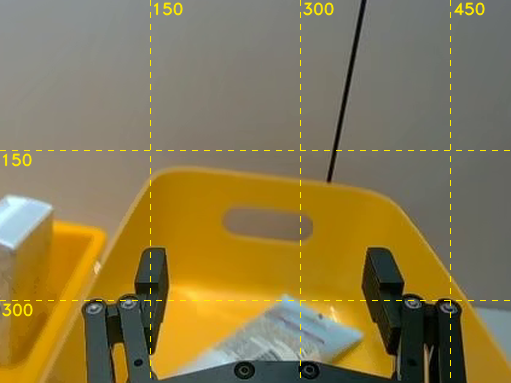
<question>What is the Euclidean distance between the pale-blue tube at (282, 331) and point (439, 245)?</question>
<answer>approximately 7.4 inches</answer>
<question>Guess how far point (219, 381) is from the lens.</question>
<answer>approximately 4.6 inches</answer>
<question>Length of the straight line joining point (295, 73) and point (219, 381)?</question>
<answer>approximately 12.4 inches</answer>
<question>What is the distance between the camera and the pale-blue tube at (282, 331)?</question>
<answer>approximately 14.4 inches</answer>
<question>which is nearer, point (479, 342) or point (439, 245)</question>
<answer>point (479, 342)</answer>
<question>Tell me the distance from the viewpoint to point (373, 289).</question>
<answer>approximately 6.3 inches</answer>
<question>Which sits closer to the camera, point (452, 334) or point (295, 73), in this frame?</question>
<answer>point (452, 334)</answer>
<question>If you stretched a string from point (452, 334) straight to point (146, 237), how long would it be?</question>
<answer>approximately 10.1 inches</answer>
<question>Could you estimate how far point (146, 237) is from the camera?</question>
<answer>approximately 14.1 inches</answer>
